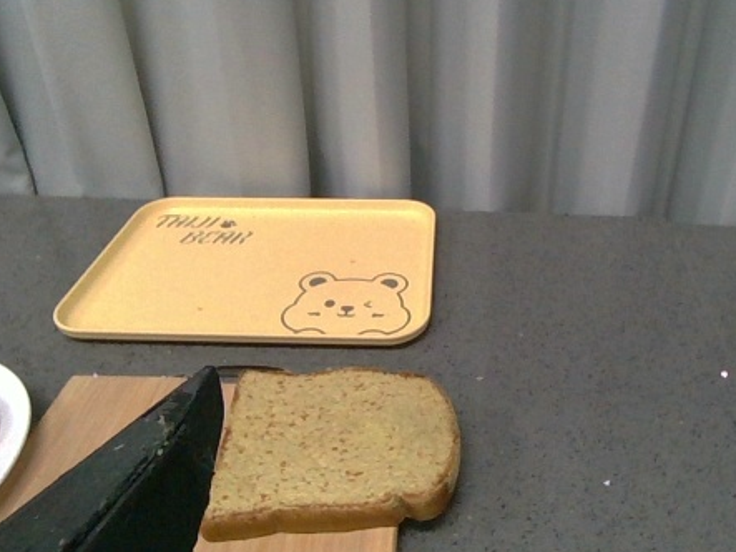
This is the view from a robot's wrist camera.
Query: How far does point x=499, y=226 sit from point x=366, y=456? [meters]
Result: 0.354
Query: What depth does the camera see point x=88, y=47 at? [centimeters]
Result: 65.0
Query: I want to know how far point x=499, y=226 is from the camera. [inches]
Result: 26.8
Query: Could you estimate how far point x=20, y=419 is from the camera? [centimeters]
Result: 44.5
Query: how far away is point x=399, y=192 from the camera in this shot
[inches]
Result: 27.9
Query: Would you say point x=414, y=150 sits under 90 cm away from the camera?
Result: Yes
